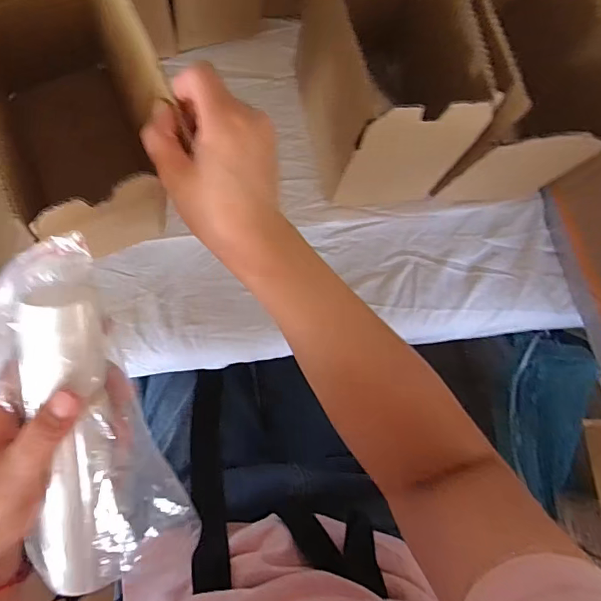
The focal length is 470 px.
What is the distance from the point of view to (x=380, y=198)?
48.5 cm

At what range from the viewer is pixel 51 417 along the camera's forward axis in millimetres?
225

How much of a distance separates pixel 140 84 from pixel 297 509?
1.293 feet

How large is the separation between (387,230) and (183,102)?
280mm

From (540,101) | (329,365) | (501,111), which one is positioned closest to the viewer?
(329,365)

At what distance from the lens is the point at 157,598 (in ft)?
1.377

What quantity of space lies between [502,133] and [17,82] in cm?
43.6

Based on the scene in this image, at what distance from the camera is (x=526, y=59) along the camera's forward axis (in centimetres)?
48.0

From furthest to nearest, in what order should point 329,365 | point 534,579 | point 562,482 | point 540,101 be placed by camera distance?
point 562,482
point 540,101
point 329,365
point 534,579

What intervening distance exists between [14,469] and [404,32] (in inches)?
19.43

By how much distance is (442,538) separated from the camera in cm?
31.8

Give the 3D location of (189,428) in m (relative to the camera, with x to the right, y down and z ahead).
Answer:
(-0.136, 0.146, 0.556)

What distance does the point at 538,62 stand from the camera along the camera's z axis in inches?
18.25

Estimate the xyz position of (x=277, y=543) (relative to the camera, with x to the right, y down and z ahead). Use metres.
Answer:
(-0.026, 0.199, 0.425)

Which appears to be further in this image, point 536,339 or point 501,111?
point 536,339

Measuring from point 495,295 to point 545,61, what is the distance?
0.224 metres

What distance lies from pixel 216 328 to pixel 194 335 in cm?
2.4

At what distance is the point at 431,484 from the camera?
32.3cm

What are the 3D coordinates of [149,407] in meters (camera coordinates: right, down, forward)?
(-0.197, 0.133, 0.594)

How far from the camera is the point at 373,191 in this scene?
47.2 cm

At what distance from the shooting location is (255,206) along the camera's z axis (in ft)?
0.871

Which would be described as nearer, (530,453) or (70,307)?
(70,307)

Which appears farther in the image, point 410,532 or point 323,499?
point 323,499
